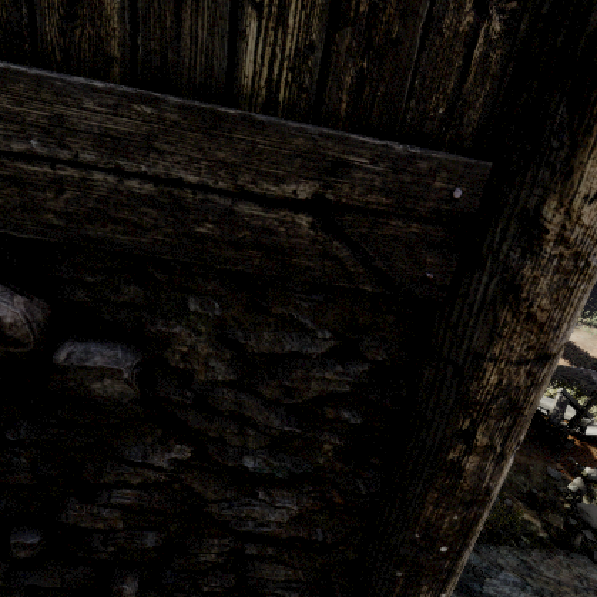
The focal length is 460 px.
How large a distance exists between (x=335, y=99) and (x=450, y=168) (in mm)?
365

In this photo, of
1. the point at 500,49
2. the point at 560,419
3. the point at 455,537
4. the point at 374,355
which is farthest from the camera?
the point at 560,419

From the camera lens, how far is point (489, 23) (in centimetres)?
131

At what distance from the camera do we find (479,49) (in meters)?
1.33

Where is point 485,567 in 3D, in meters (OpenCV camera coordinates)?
(1.52, 2.25, 3.76)

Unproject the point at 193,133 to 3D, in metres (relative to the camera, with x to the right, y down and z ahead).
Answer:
(-0.28, -0.41, 1.21)

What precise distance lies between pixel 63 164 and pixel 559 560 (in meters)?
4.89

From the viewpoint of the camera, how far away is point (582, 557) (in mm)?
4201

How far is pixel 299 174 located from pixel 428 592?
1749 mm

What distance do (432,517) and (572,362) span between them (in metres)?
7.18

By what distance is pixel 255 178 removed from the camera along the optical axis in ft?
4.18

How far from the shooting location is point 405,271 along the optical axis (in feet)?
4.75

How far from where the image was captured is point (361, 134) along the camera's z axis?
1.34m

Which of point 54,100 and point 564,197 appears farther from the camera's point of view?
point 564,197

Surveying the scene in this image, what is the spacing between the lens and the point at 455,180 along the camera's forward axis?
138 cm

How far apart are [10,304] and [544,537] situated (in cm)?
485

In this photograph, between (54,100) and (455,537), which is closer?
(54,100)

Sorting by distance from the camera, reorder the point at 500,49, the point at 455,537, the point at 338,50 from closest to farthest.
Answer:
1. the point at 338,50
2. the point at 500,49
3. the point at 455,537

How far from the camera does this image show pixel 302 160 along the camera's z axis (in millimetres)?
1280

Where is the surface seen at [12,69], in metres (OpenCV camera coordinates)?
(-0.69, -0.54, 1.08)

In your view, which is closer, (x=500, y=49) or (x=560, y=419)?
(x=500, y=49)

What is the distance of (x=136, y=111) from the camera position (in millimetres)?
1163

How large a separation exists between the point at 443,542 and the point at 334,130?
1.54 m
